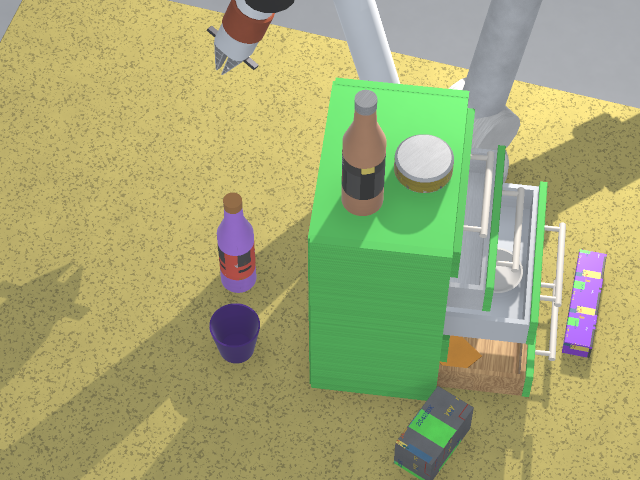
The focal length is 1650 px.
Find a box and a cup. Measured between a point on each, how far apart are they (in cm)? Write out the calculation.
Box: at (584, 303), depth ≈ 272.8 cm
Cup: at (235, 331), depth ≈ 273.0 cm
Difference across the image ≈ 57.8 cm
Depth difference = 273.0 − 272.8 = 0.2 cm
Total distance = √(difference across the image² + depth difference²) = √(57.8² + 0.2²) = 57.8 cm
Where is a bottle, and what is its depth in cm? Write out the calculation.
Position in the image: (363, 158)
Opposite edges: (342, 152), (385, 153)
Span in the image = √((385 − 342)² + (153 − 152)²) = 43 px
Physical span ≈ 5.8 cm
Depth = focal length × physical span / span in the image = 1650 × 5.8 / 43 = 222.6 cm
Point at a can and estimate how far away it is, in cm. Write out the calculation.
Position in the image: (423, 163)
Opposite edges: (394, 163), (453, 163)
Span in the image = 453 − 394 = 59 px
Physical span ≈ 8.4 cm
Depth = focal length × physical span / span in the image = 1650 × 8.4 / 59 = 234.9 cm
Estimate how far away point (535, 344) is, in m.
2.63
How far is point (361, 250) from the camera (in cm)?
232.2
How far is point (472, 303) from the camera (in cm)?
244.3
